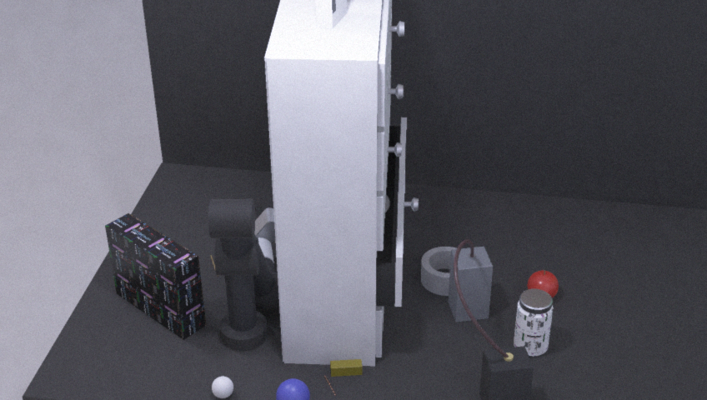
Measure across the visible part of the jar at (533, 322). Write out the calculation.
Real size ≈ 6.4 cm
Opposite edges: (516, 320), (550, 324)
Apparent size = √((550 − 516)² + (324 − 320)²) = 34 px
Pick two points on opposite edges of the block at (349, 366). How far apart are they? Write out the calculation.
Real size ≈ 5.9 cm
Opposite edges: (330, 368), (362, 366)
Apparent size = √((362 − 330)² + (368 − 366)²) = 32 px
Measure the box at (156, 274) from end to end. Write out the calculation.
Real size ≈ 24.0 cm
Opposite edges: (107, 240), (204, 307)
Apparent size = √((204 − 107)² + (307 − 240)²) = 118 px
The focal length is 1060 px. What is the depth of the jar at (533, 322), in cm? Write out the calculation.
Distance from the camera = focal length × real size ÷ apparent size = 1060 × 6.4 ÷ 34 = 199.5 cm
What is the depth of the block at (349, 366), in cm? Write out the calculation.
Distance from the camera = focal length × real size ÷ apparent size = 1060 × 5.9 ÷ 32 = 195.4 cm
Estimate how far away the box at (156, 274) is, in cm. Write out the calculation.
Distance from the camera = focal length × real size ÷ apparent size = 1060 × 24.0 ÷ 118 = 215.6 cm
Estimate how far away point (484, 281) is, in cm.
207.2
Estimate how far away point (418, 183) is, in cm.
257.9
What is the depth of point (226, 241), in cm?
191.2
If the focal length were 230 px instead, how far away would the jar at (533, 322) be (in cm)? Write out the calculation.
Distance from the camera = focal length × real size ÷ apparent size = 230 × 6.4 ÷ 34 = 43.3 cm
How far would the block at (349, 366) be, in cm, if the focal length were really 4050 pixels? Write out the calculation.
Distance from the camera = focal length × real size ÷ apparent size = 4050 × 5.9 ÷ 32 = 746.7 cm
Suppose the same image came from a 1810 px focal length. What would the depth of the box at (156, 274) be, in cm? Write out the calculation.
Distance from the camera = focal length × real size ÷ apparent size = 1810 × 24.0 ÷ 118 = 368.1 cm
